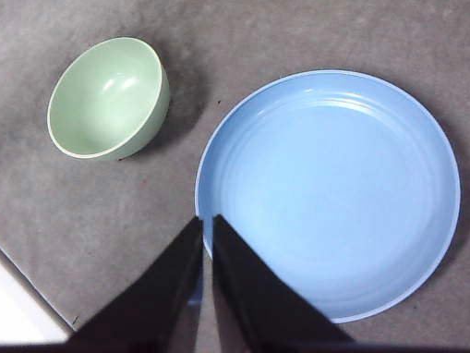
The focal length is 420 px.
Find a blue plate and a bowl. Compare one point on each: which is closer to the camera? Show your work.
Blue plate: pixel (331, 170), depth ≈ 34.5 cm
Bowl: pixel (109, 101), depth ≈ 47.1 cm
Compare the depths: 34.5 < 47.1
Closer: blue plate
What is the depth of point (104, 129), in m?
0.46
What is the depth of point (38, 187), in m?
0.48
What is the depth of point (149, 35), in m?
0.50
